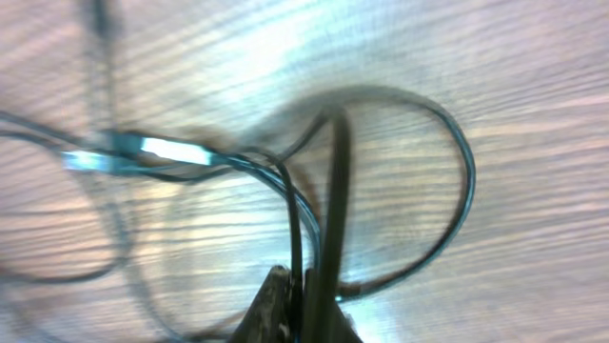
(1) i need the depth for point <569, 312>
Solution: 21.1 centimeters
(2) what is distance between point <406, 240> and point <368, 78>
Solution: 10.8 centimeters
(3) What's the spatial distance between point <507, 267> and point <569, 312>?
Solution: 5.8 centimeters
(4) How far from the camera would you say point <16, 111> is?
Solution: 19.8 centimeters
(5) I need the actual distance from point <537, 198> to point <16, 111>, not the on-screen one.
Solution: 33.7 centimeters
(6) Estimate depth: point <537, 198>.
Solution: 19.2 centimeters
